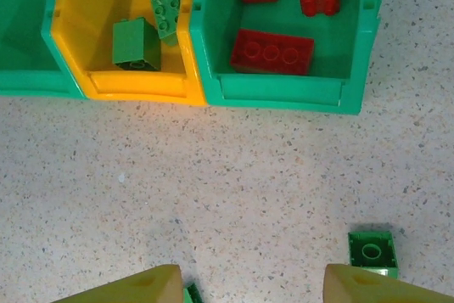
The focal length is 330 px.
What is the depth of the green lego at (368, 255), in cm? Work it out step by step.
True size ≈ 3.1 cm
Endpoints: (350, 256), (395, 254)
Apparent size = √((395 - 350)² + (256 - 254)²) = 45 px
Distance from the camera = focal length × true size / apparent size = 330 × 3.1 / 45 = 22.7 cm
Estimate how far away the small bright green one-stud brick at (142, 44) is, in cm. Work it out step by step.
True size ≈ 4.1 cm
Endpoints: (113, 44), (159, 44)
Apparent size = 159 - 113 = 46 px
Distance from the camera = focal length × true size / apparent size = 330 × 4.1 / 46 = 29.4 cm
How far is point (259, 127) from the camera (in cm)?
29.2
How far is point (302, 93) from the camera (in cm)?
24.4
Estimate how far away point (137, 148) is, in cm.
32.3
